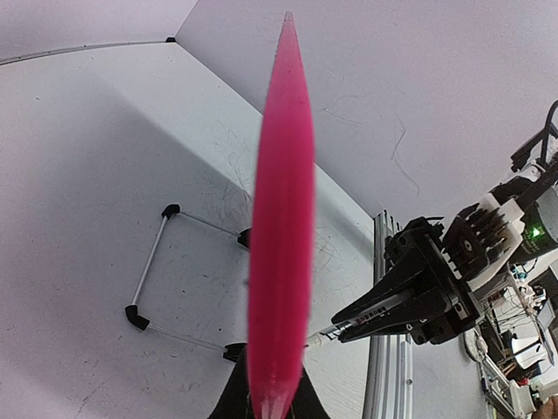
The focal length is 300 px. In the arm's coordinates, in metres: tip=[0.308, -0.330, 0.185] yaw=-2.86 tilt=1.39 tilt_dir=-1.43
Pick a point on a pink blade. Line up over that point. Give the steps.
Pink blade: at (282, 239)
Where the gripper would land: (138, 408)
Offset right in the picture ≈ -0.032 m (measured parallel to the ground, though from here the point appears right of the landing spot)
Offset up in the picture ≈ 0.001 m
Picture right, in the arm's axes = (cos(yaw), sin(yaw)) = (cos(-2.86), sin(-2.86)) = (-0.961, -0.278)
Picture up, in the arm's axes = (-sin(yaw), cos(yaw)) = (0.278, -0.961)
Move = offset right × picture right + offset up × picture up = -0.032 × (-0.961, -0.278) + 0.001 × (0.278, -0.961) = (0.031, 0.008) m
Target = tip + move = (0.308, -0.330) + (0.031, 0.008) = (0.339, -0.322) m
Length of the move = √(0.031² + 0.008²) = 0.032 m
Lined up before moving (within 0.02 m)? 0.032 ≥ 0.02, so no
